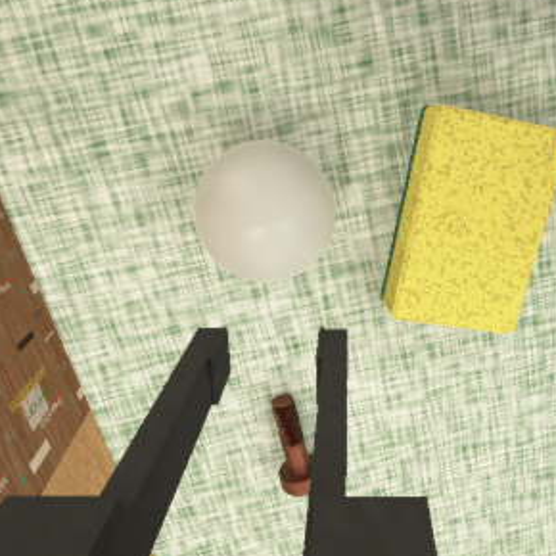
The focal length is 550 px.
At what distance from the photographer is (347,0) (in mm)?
229

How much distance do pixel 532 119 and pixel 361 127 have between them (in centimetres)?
8.0

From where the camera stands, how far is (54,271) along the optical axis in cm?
26.2

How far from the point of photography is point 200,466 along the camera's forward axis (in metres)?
0.29

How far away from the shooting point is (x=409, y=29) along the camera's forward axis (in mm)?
232

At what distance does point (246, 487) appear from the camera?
11.78 inches

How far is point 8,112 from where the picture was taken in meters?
0.24

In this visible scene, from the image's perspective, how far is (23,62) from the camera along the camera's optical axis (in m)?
0.24

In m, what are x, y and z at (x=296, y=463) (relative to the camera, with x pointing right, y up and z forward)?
(0.011, -0.093, 0.275)

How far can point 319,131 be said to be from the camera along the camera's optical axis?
0.802 ft

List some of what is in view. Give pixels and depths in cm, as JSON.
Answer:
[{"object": "sponge", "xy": [472, 219], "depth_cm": 22.8}, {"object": "ball", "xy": [265, 211], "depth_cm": 19.8}, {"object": "bolt", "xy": [292, 445], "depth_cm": 27.2}]

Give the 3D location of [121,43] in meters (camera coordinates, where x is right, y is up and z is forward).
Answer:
(-0.061, 0.094, 0.234)
